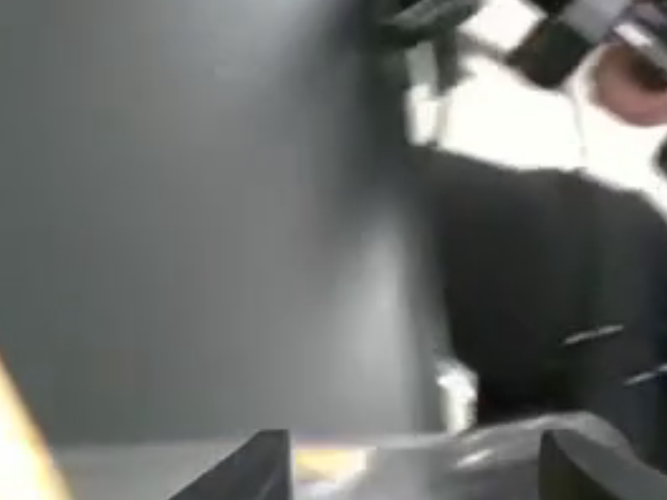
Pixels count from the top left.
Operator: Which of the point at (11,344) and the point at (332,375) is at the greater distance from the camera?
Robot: From the camera's viewpoint, the farther of the point at (11,344) and the point at (332,375) is the point at (332,375).
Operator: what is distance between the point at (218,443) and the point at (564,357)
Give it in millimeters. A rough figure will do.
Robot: A straight line from the point at (218,443) to the point at (564,357) would be 546 mm long.
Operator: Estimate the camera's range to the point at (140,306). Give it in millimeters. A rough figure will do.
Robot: From the lens, the point at (140,306) is about 279 mm away.
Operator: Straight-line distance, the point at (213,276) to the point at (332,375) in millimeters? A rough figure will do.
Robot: The real-world distance between the point at (213,276) and the point at (332,375) is approximately 63 mm.
